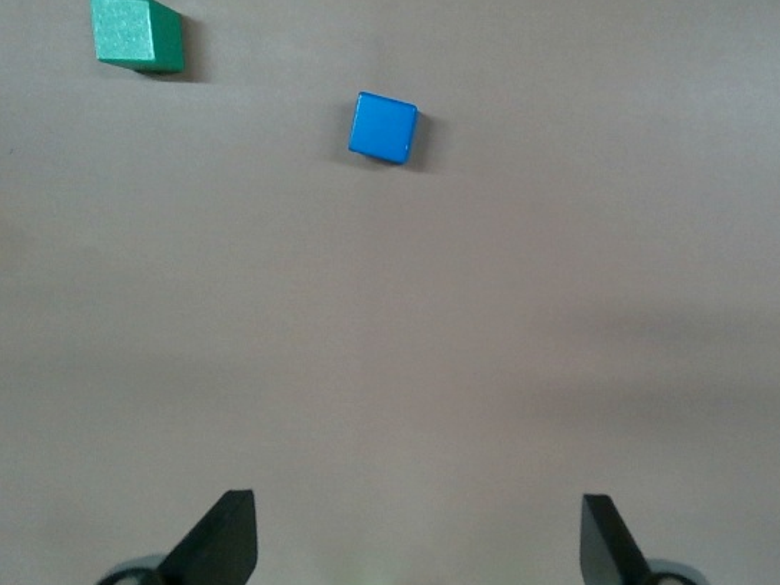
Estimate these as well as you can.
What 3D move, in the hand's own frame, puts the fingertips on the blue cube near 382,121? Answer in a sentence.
Measured from the fingertips in the end effector's frame, the blue cube near 382,121 lies 5.3 centimeters left, 18.0 centimeters up and 33.0 centimeters forward.
